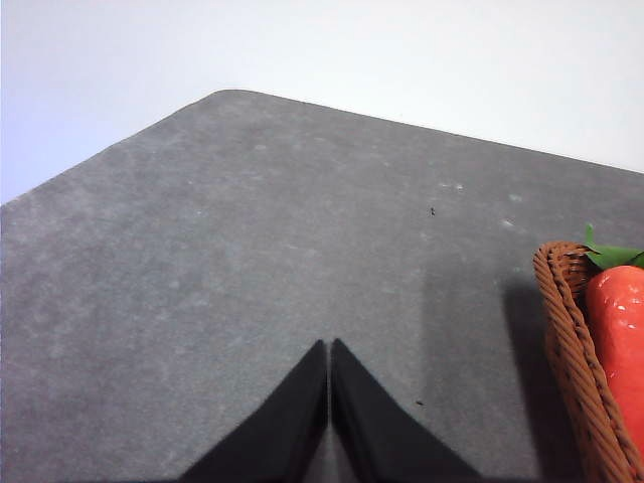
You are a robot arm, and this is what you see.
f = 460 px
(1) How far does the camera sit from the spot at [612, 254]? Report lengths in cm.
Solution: 31.3
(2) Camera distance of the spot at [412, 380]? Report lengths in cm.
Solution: 28.4
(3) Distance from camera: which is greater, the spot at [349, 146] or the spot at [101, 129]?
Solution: spot at [101, 129]
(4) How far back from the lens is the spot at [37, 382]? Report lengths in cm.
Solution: 24.3
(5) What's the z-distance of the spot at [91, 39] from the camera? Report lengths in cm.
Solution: 74.0
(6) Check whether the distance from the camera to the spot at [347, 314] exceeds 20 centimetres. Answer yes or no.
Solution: yes
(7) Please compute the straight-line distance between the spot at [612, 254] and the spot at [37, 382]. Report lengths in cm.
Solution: 36.0
